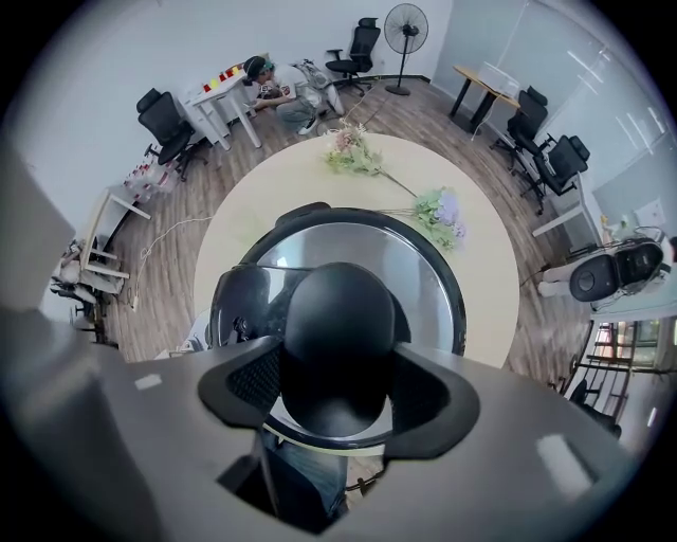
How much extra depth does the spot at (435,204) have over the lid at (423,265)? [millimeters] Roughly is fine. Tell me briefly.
My estimate is 189 millimetres.
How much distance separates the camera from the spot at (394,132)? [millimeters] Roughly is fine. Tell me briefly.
About 1468 millimetres from the camera.
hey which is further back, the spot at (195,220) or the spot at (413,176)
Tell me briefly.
The spot at (195,220) is the farther one.
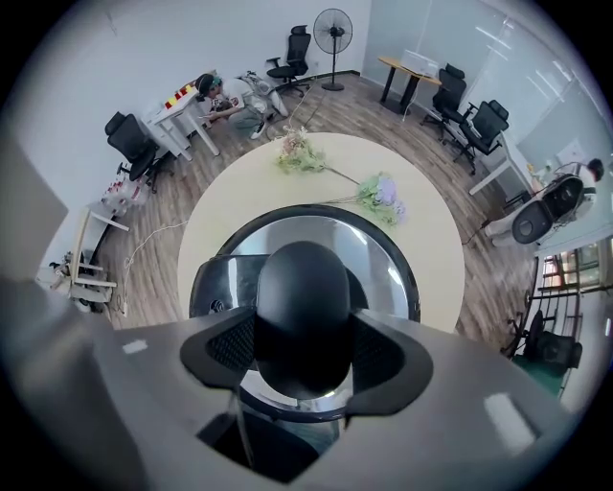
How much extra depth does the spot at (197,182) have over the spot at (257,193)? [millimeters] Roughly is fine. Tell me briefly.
My estimate is 1005 millimetres.
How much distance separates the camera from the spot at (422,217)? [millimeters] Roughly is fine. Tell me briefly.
About 406 millimetres from the camera.
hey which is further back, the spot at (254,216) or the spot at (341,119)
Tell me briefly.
The spot at (341,119) is the farther one.
